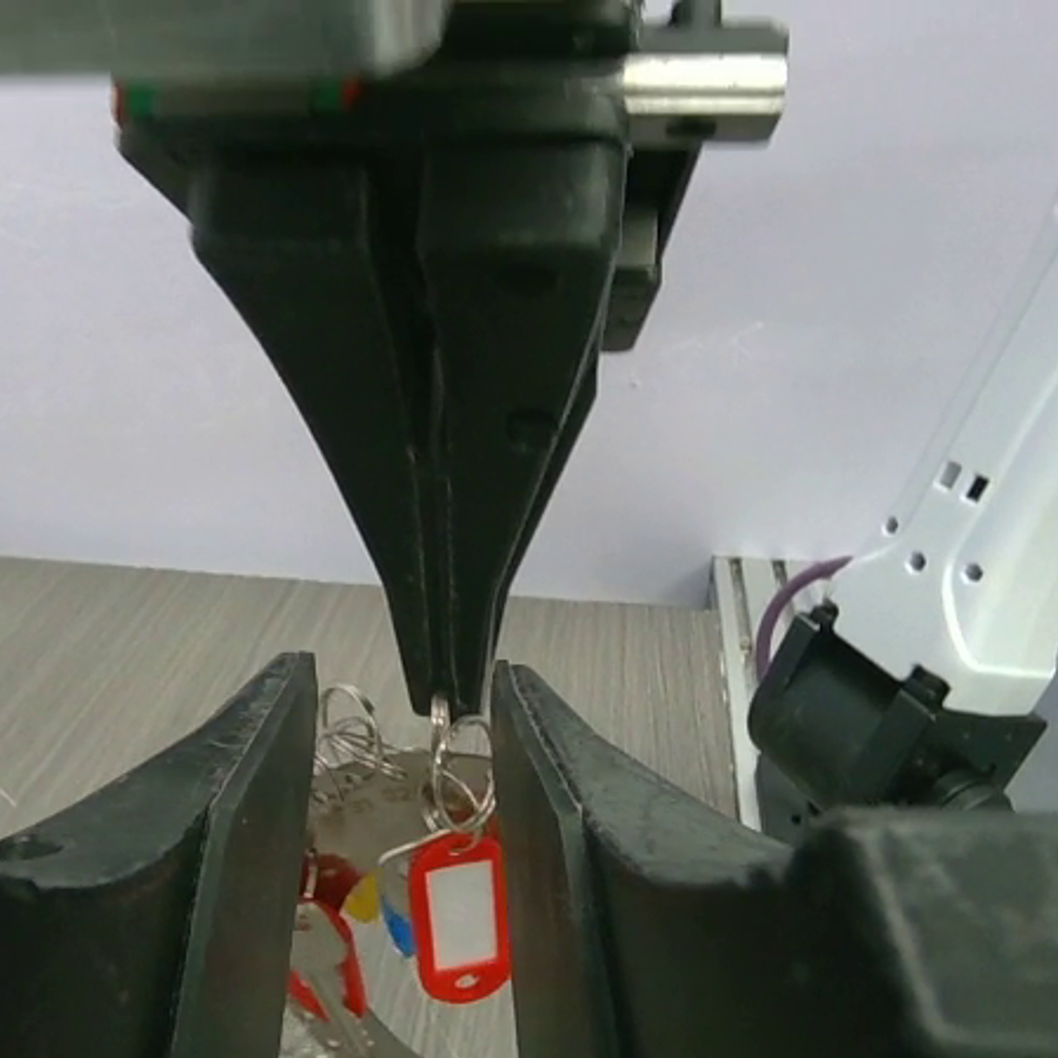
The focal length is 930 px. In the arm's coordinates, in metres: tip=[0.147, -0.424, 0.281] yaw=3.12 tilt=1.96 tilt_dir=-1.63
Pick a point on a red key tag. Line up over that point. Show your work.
Red key tag: pixel (455, 873)
Spot straight below the gripper: (399, 674)
Gap right in the image ≈ 0.007 m
Gap up in the image ≈ 0.019 m, ignoring height (the point only appears below the landing spot because of the viewpoint)
Image right, in the arm's axes = (cos(yaw), sin(yaw)) = (cos(3.12), sin(3.12)) = (-1.000, 0.022)
Image up, in the arm's axes = (-sin(yaw), cos(yaw)) = (-0.022, -1.000)
Move = gap right * image right + gap up * image up = 0.007 * (-1.000, 0.022) + 0.019 * (-0.022, -1.000) = (-0.007, -0.019) m
Goal = tip + move = (0.147, -0.424) + (-0.007, -0.019) = (0.140, -0.443) m
Length of the move = sqrt((-0.007)^2 + (-0.019)^2) = 0.02025 m
Lined up before the move (within 0.02 m)? 0.02025 >= 0.02, so no
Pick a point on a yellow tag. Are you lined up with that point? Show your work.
Yellow tag: pixel (356, 901)
Spot straight below the gripper: (399, 674)
Gap right in the image ≈ -0.016 m
Gap up in the image ≈ 0.023 m, ignoring height (the point only appears below the landing spot because of the viewpoint)
Image right, in the arm's axes = (cos(yaw), sin(yaw)) = (cos(3.12), sin(3.12)) = (-1.000, 0.022)
Image up, in the arm's axes = (-sin(yaw), cos(yaw)) = (-0.022, -1.000)
Move = gap right * image right + gap up * image up = -0.016 * (-1.000, 0.022) + 0.023 * (-0.022, -1.000) = (0.015, -0.023) m
Goal = tip + move = (0.147, -0.424) + (0.015, -0.023) = (0.162, -0.447) m
Length of the move = sqrt(0.015^2 + (-0.023)^2) = 0.027 m
Lined up (within 0.02 m)? 0.027 >= 0.02, so no
